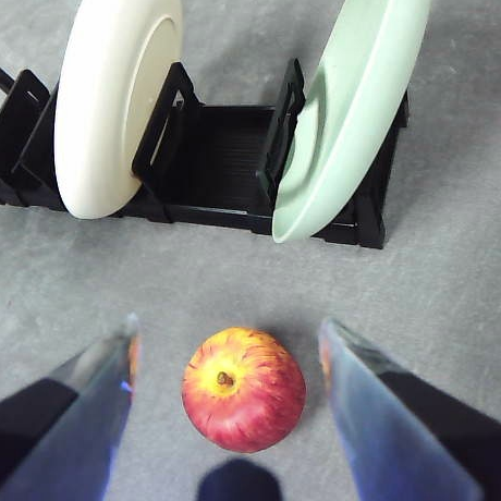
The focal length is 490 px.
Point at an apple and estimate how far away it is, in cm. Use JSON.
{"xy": [244, 388], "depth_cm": 27.4}
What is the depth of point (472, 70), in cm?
38.9
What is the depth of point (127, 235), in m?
0.44
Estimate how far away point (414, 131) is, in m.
0.38
